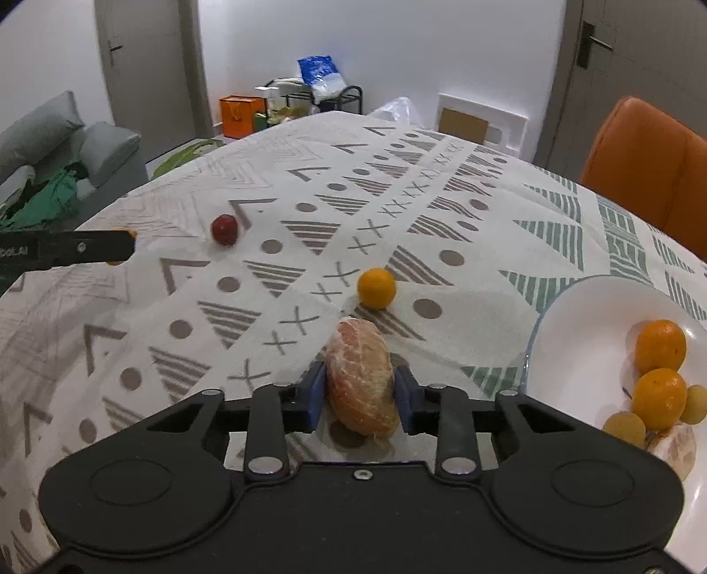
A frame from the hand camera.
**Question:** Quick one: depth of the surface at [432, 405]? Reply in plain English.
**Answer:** The distance from the camera to the surface at [432, 405] is 10 cm.

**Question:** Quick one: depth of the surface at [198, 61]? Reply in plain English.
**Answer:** The distance from the camera to the surface at [198, 61] is 183 cm.

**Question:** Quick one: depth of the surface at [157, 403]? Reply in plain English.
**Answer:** The distance from the camera to the surface at [157, 403] is 15 cm.

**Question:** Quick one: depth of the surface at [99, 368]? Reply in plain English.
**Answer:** The distance from the camera to the surface at [99, 368] is 16 cm.

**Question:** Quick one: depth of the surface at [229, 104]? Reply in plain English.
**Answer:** The distance from the camera to the surface at [229, 104] is 205 cm.

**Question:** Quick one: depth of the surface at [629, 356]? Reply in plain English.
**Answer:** The distance from the camera to the surface at [629, 356] is 17 cm.

